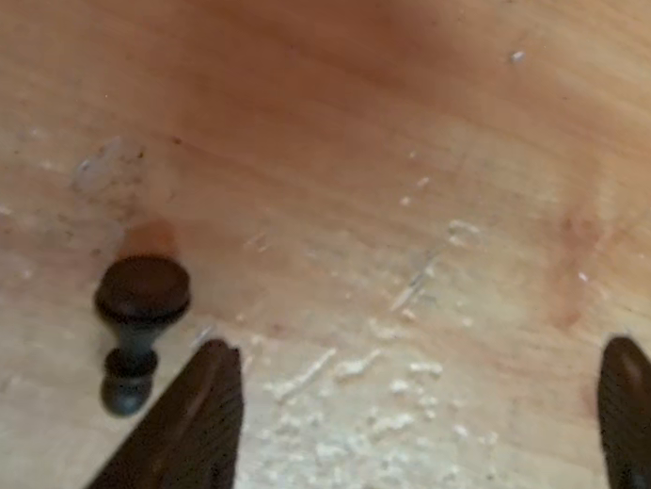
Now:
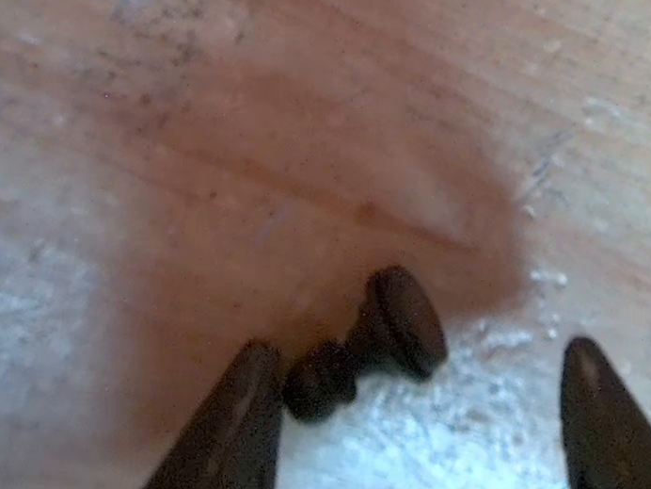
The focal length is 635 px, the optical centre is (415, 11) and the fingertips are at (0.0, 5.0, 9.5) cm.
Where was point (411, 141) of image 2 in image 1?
[311, 267]
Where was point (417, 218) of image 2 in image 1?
[317, 329]
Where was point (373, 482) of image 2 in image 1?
out of view
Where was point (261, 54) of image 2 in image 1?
[189, 207]
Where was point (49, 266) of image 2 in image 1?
[15, 393]
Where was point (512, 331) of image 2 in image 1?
[397, 415]
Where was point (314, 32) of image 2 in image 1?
[231, 187]
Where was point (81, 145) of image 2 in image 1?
[44, 292]
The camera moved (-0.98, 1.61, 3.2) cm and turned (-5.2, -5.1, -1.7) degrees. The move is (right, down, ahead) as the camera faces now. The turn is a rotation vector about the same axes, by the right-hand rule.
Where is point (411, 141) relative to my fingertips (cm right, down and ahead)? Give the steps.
Same point in image 1: (311, 267)
Lens distortion: small, but non-square pixels can throw off triangulation
Depth ≈ 9.7 cm
Right of the camera = (x - centre x) × depth / focal length = (411 - 415) × 9.7 / 635 = -0.1 cm
Down from the camera = (y - centre y) × depth / focal length = (141 - 11) × 9.7 / 635 = 2.0 cm
From the fingertips = (right, down, depth) - fingertips = (-0.1, 2.0, 9.7) - (0.0, 5.0, 9.5) = (-0.1, -3.0, 0.2) cm
Between the fingers? no
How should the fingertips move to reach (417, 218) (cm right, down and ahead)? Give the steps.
Same point in image 1: (317, 329)
Lens distortion: small
With the camera's turn undone = (317, 329) rotated by (5.2, 5.1, 1.7) degrees = (369, 255)
Disparity in x = 369 - 417 = -48 px
Pixels from centre = 369 - 415 = -46 px
Depth = (focal length × move right - pixels from centre × move ahead) / disparity = (635 × (-0.98) - (-46) × 3.2) / (-48) = (-622.3 - (-147.2)) / (-48) = -475.1 / (-48) = 9.9 cm
Right of the camera ≈ 0.0 cm
Down from the camera ≈ 3.0 cm
From the fingertips = (right, down, depth) - fingertips = (0.0, 3.0, 9.9) - (0.0, 5.0, 9.5) = (0.0, -2.0, 0.4) cm
Between the fingers? maybe
